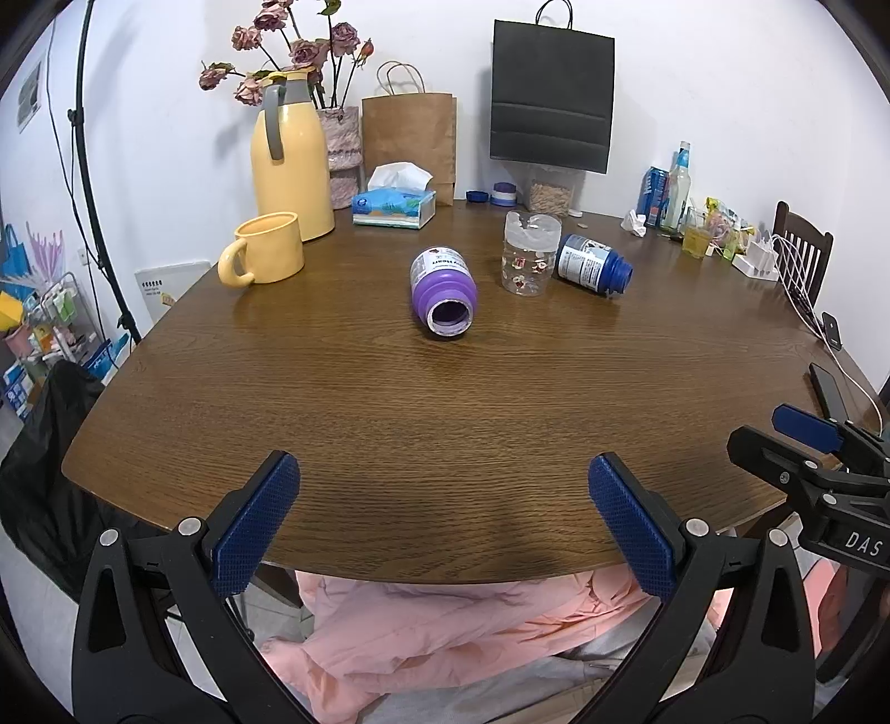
1. If the purple bottle located at [443, 287] is dragged toward the tall yellow thermos jug, which side of the purple bottle located at [443, 287] trails, right or left?
Right.
2. Seen from the camera, does reaching the purple bottle located at [443, 287] from its left put the hand between the tall yellow thermos jug and the purple bottle located at [443, 287]?
Yes.
3. If the photo were cut vertically halfway between the blue bottle located at [585, 262] and the yellow mug, would the yellow mug be on the left or right piece?
Left.
4. If the yellow mug were pushed directly away from the centre of the photo, which way would it move in the image, left or right?
Left.
